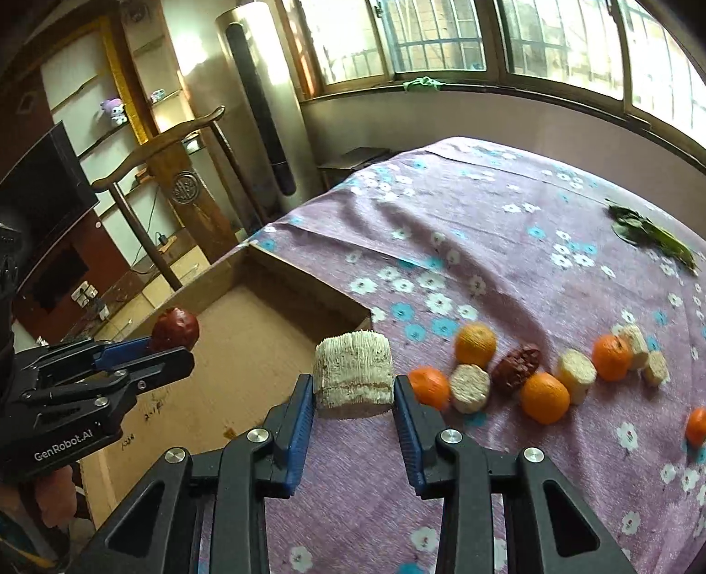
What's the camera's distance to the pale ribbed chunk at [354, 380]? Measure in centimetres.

10.1 cm

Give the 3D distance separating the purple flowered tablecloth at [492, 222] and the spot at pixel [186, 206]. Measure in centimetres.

77.9 cm

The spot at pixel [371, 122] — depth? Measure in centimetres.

148.0 cm

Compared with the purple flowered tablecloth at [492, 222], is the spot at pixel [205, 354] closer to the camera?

Yep

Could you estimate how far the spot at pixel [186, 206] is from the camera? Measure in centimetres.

69.7 cm

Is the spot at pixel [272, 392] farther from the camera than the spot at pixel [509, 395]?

Yep

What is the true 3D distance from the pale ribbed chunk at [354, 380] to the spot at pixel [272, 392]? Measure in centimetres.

13.6 cm

